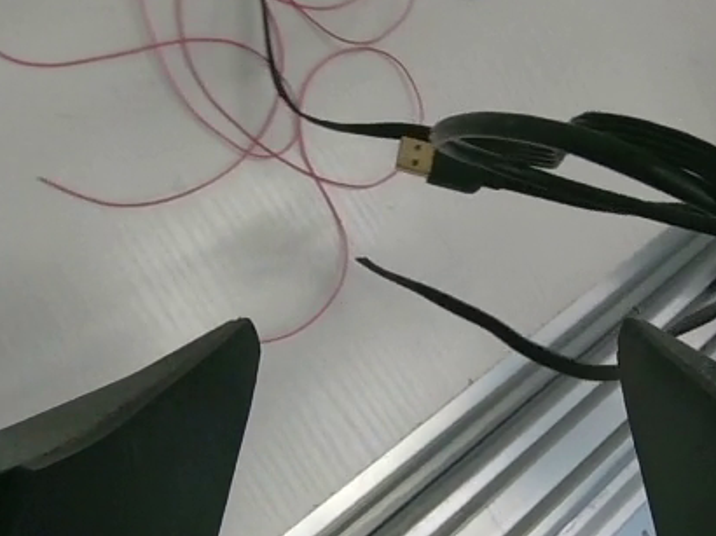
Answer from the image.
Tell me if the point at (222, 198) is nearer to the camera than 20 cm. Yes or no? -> No
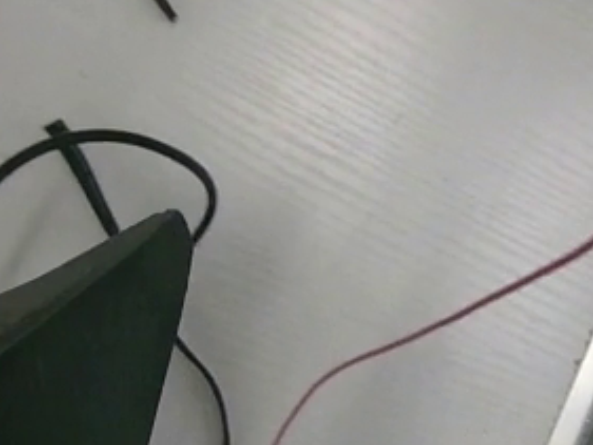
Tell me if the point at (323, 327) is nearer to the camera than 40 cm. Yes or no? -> Yes
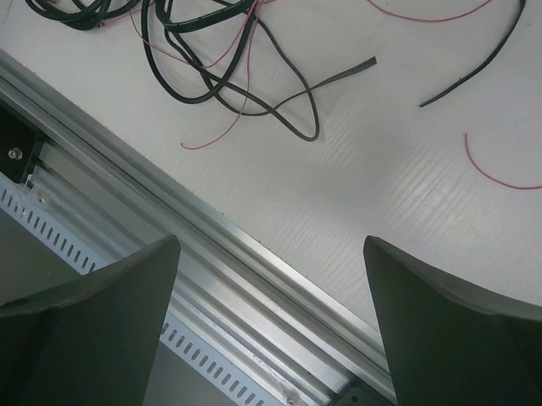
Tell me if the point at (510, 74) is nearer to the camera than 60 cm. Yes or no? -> Yes
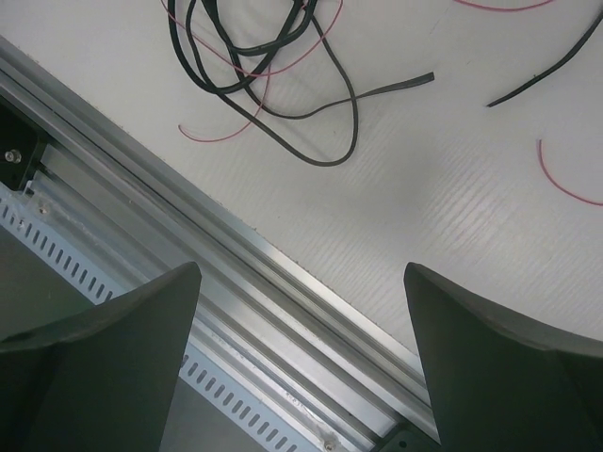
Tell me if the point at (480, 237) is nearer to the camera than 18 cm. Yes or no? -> No
